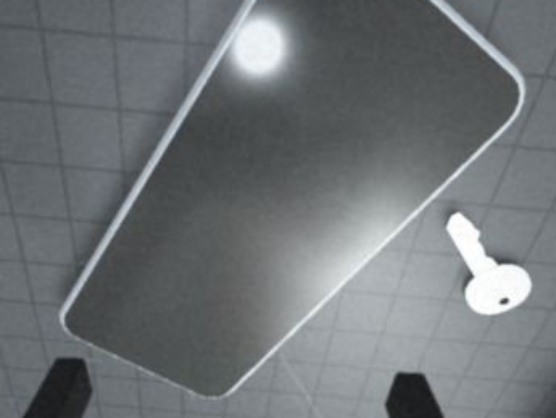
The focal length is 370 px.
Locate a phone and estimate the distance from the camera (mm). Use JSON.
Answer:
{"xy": [292, 158], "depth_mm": 102}

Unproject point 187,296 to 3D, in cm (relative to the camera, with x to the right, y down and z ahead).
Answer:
(-3.1, 3.0, 12.2)

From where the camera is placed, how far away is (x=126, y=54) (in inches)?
3.73

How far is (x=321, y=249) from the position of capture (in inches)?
4.56

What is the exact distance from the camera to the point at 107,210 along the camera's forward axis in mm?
115

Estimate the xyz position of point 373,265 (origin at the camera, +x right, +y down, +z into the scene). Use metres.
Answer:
(0.032, 0.019, 0.129)

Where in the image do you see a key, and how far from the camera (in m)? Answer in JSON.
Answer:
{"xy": [487, 271], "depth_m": 0.129}

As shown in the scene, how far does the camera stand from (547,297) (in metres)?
0.139

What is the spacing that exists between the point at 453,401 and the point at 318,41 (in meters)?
0.156

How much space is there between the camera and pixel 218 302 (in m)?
0.124

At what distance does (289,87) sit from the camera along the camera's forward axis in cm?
9.3

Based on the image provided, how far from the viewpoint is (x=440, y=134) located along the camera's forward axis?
10.1 cm

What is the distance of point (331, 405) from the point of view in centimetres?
16.3

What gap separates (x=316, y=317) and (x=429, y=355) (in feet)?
0.162

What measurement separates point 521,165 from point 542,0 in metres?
0.043
